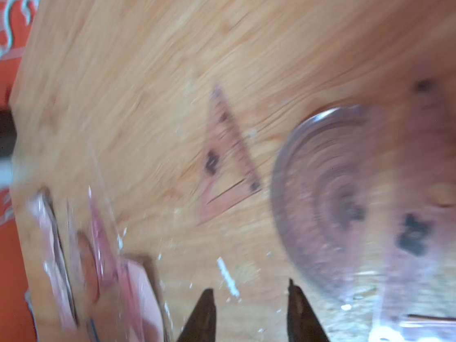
**How big is the pink protractor along its longest side?**
3.7 inches

**Does the pink protractor measure less than 1.2 inches from side to side?**
no

